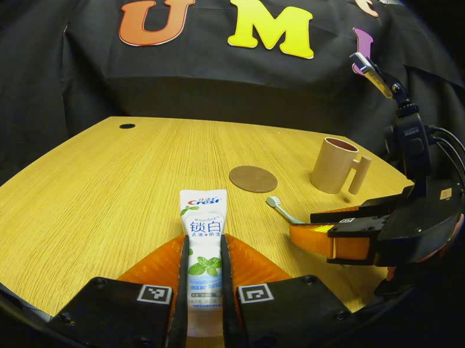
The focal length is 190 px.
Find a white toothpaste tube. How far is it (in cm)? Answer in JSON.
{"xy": [203, 239], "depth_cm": 13.6}
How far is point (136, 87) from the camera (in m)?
0.61
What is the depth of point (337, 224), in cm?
13.3
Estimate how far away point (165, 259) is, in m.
0.11
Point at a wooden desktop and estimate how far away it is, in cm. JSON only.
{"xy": [97, 191], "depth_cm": 27.0}
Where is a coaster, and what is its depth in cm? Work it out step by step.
Pixel: (253, 178)
Opposite edges: (229, 173), (277, 185)
Size in the image = √((277 − 229)² + (185 − 173)²) = 49 px
True size ≈ 9.4 cm
Depth = focal length × true size / size in the image = 190 × 9.4 / 49 = 36.4 cm
